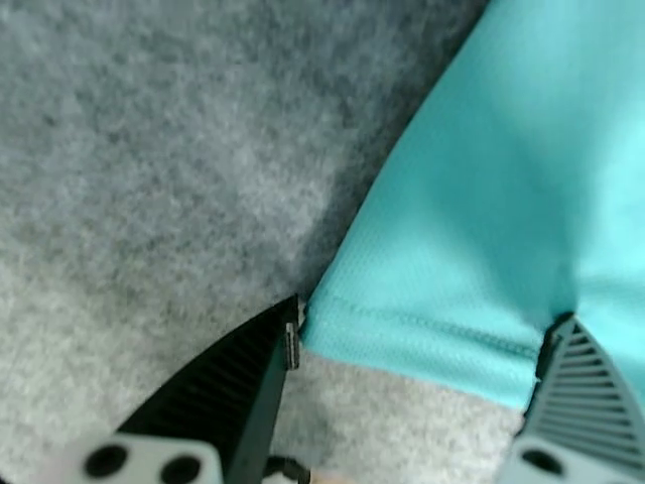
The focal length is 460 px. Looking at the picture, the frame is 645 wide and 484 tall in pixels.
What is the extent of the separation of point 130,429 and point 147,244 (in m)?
0.046

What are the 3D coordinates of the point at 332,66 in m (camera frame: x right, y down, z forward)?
(0.003, -0.033, 0.087)

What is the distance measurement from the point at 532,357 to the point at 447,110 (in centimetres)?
7.8

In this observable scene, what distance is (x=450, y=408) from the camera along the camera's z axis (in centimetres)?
14.5

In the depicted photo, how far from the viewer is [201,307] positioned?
4.83 inches

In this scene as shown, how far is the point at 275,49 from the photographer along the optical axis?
0.282 ft

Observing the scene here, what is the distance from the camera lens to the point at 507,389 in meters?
0.134

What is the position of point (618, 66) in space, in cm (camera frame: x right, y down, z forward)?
(5.8, -3.3, 8.7)

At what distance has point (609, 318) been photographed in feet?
0.394

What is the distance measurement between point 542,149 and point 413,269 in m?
0.039

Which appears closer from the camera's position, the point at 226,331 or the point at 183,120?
the point at 183,120

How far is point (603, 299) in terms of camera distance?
117 millimetres

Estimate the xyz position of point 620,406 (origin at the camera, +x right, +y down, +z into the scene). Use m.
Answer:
(0.058, 0.032, 0.087)

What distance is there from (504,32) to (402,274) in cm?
5.8

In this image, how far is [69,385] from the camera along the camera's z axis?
0.142m

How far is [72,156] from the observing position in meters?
0.099

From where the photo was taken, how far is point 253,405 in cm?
9.1

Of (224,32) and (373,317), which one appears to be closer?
(224,32)

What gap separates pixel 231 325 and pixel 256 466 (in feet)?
0.132

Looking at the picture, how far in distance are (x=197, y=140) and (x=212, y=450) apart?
2.34 inches

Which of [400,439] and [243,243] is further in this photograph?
[400,439]
